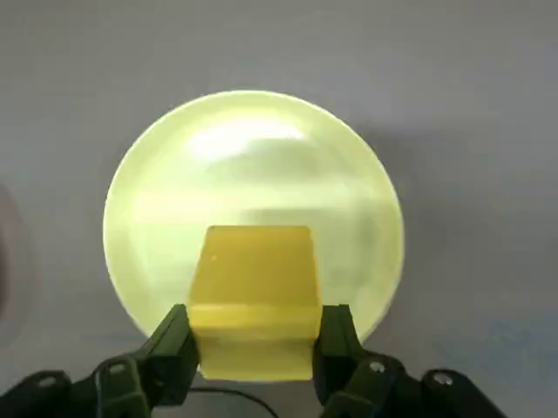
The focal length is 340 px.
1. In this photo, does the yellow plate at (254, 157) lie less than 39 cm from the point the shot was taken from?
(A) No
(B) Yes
(B)
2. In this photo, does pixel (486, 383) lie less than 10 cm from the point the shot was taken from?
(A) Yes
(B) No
(B)
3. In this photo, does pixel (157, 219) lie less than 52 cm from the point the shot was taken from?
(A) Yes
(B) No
(A)
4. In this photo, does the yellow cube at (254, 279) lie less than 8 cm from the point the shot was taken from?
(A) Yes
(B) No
(B)
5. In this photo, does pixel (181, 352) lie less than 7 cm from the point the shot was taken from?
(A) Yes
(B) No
(B)
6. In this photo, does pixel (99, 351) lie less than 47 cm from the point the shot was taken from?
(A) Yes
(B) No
(A)
